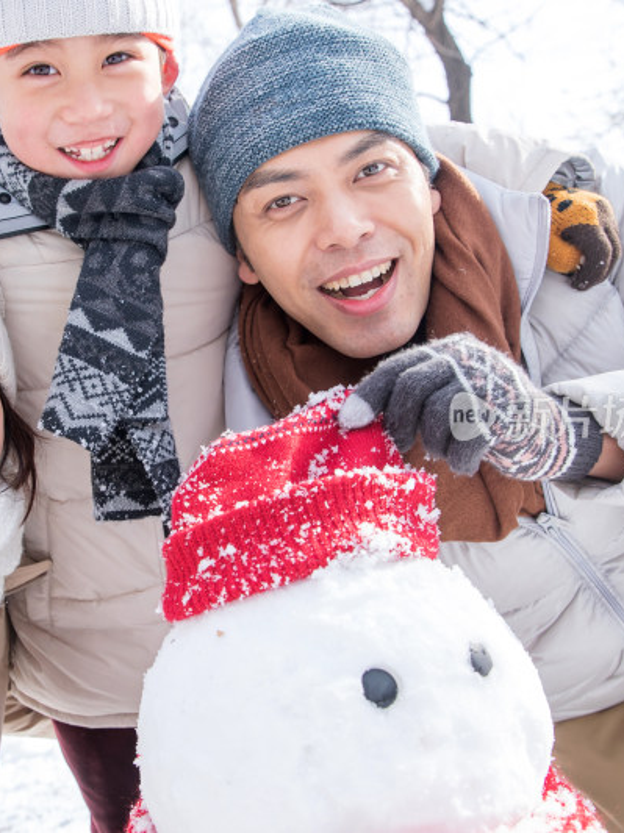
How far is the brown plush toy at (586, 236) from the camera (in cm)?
79.0
